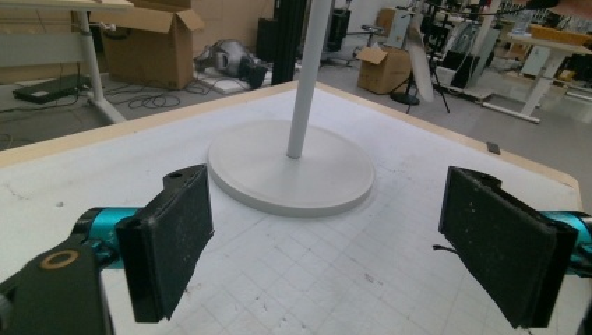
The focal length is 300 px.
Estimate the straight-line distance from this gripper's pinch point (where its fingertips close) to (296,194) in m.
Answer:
0.21

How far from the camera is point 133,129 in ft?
1.36

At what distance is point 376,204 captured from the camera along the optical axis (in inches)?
13.59

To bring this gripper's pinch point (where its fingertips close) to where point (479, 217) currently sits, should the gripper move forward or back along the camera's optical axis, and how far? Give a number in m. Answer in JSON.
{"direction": "back", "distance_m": 0.032}

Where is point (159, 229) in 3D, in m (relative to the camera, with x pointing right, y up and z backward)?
(-0.030, -0.014, -0.066)

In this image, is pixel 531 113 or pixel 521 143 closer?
pixel 521 143

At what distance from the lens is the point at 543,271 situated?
0.06 metres

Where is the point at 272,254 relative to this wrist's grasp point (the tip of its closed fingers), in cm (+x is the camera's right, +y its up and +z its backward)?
(-3.0, -6.8, -14.9)

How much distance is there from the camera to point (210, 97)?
2.17 metres

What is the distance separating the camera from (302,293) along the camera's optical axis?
0.23m

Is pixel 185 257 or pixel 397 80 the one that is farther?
pixel 397 80

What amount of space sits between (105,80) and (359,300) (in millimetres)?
2485

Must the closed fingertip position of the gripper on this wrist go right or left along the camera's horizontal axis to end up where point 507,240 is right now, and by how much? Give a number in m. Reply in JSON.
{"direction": "right", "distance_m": 0.041}

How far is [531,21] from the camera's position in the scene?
3011mm

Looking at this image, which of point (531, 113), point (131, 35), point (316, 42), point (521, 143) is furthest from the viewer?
point (531, 113)

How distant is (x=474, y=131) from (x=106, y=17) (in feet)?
8.74

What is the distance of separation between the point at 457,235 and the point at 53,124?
204.0cm

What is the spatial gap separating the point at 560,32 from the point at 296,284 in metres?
3.34

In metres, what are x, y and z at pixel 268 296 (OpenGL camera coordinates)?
(-0.021, -0.098, -0.229)

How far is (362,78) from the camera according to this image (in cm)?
285.6

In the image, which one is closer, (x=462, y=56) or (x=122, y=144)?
(x=122, y=144)

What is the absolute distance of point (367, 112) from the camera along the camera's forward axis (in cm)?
59.5

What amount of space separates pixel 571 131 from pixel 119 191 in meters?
3.62

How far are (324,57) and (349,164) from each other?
10.751ft

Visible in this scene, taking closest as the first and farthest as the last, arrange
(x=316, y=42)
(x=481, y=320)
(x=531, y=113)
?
(x=481, y=320), (x=316, y=42), (x=531, y=113)

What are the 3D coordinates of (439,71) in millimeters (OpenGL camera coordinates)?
(1447, 971, -3054)

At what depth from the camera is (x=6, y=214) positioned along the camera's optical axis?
0.846 ft
